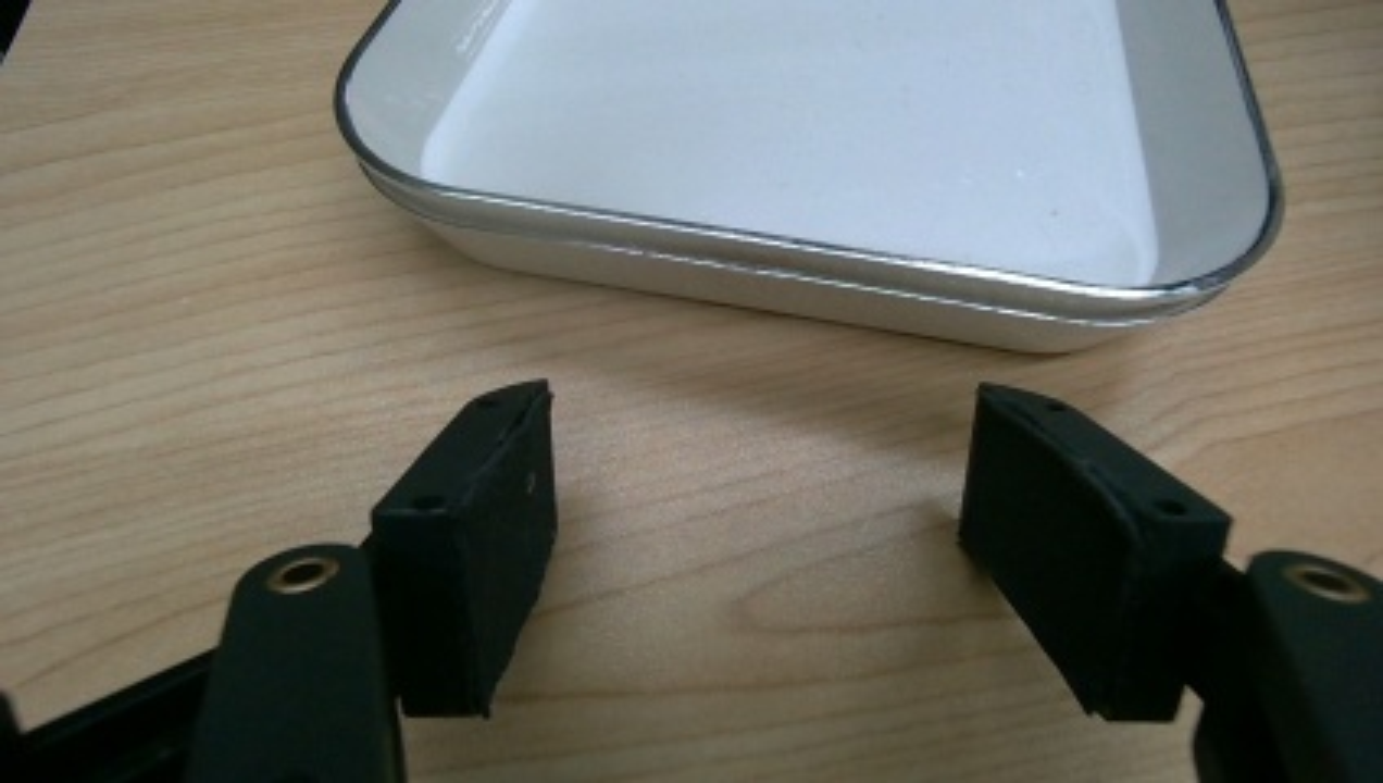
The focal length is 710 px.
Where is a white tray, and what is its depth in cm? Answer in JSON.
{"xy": [817, 148], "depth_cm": 14.9}
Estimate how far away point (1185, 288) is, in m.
0.101
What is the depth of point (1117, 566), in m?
0.065
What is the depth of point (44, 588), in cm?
10.8
